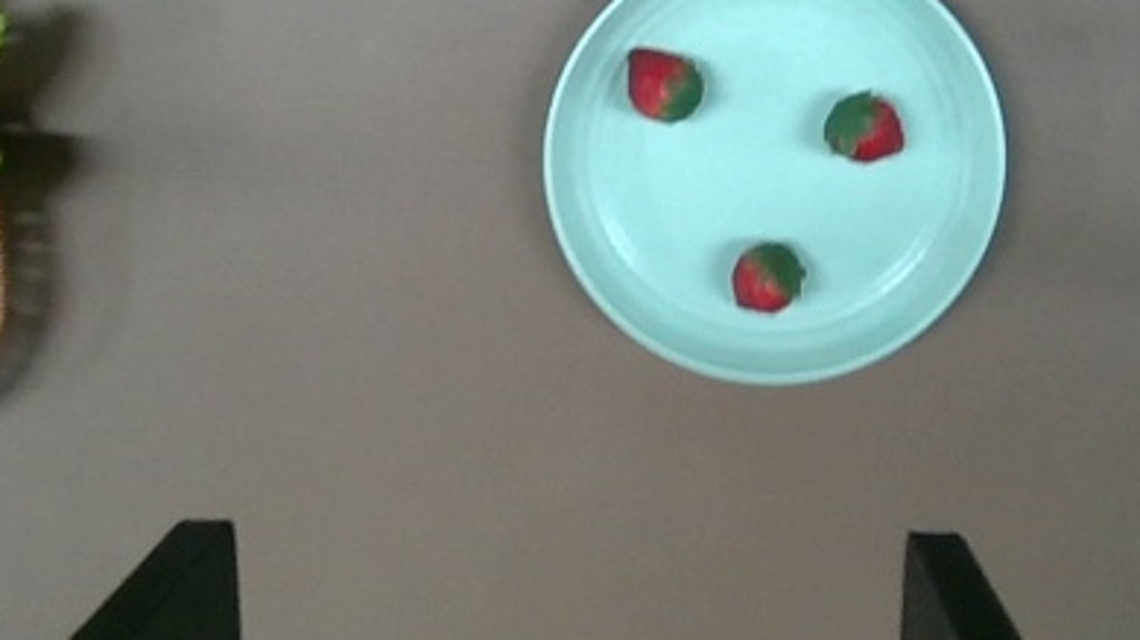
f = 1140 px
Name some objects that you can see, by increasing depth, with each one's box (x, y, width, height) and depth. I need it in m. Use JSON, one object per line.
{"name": "red strawberry", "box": [628, 47, 76, 76], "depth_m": 0.482}
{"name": "red strawberry", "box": [824, 91, 82, 73], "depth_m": 0.490}
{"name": "red strawberry", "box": [731, 243, 76, 70], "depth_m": 0.502}

